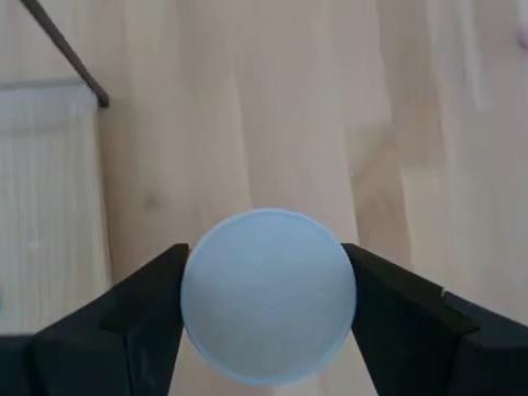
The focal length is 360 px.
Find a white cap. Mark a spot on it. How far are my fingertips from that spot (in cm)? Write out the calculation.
Where the fingertips would meet: at (262, 256), depth: about 10.9 cm
White cap: at (267, 285), depth: about 9.1 cm
Forward = object depth - fingertip depth = 9.1 - 10.9 = -1.8 cm
Right of the fingertips: about 0.0 cm
Down from the fingertips: about 0.4 cm
Total distance = sqrt(forward^2 + right^2 + down^2) = sqrt((-1.8)^2 + 0.0^2 + 0.4^2) = 1.8 cm
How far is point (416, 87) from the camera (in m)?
0.34
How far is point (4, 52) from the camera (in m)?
0.32
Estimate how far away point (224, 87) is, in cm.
32.5
